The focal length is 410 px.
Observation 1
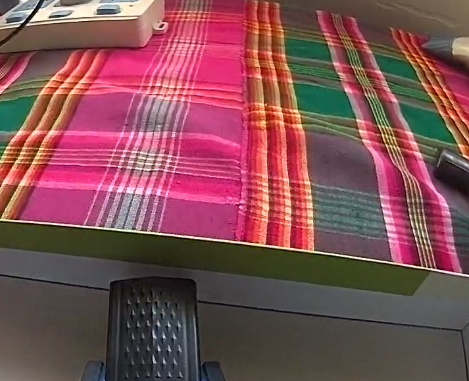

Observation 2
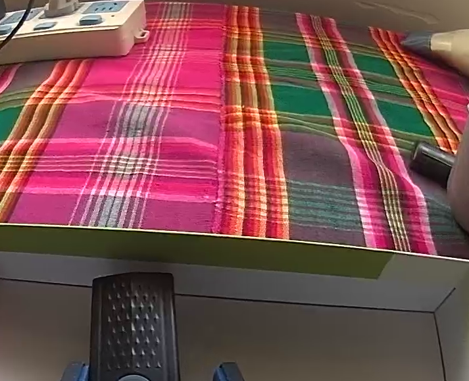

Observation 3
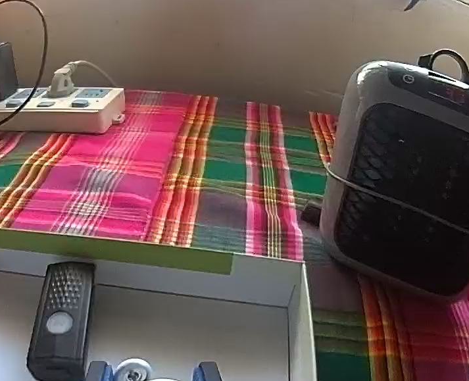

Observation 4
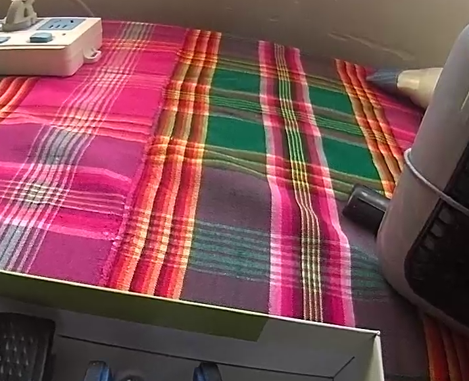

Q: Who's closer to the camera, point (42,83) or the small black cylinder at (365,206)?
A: The small black cylinder at (365,206).
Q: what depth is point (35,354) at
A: 10.1cm.
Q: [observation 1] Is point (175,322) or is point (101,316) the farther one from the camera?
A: Point (101,316).
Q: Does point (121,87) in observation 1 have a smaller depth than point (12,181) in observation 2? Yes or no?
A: No.
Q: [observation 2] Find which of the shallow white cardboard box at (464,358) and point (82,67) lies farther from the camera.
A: Point (82,67).
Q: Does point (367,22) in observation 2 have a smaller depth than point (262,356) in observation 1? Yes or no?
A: No.
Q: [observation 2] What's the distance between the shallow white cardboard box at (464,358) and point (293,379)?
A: 6.6cm.
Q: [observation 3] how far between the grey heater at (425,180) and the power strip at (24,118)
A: 37.3cm.
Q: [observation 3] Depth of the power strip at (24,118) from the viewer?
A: 38.2cm.
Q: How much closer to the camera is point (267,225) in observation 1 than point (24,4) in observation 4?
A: 11.7cm.
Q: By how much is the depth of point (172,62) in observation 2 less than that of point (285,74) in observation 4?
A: 4.6cm.
